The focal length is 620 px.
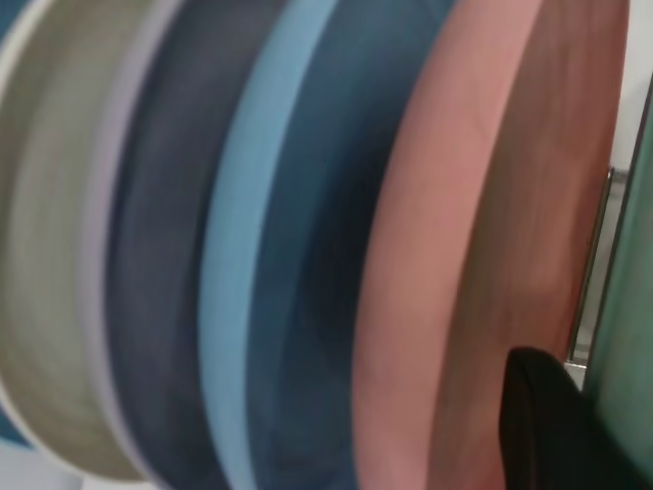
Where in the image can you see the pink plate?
(480, 203)

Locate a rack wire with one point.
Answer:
[592,265]

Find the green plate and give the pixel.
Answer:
(635, 306)

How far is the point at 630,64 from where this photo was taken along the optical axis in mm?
282
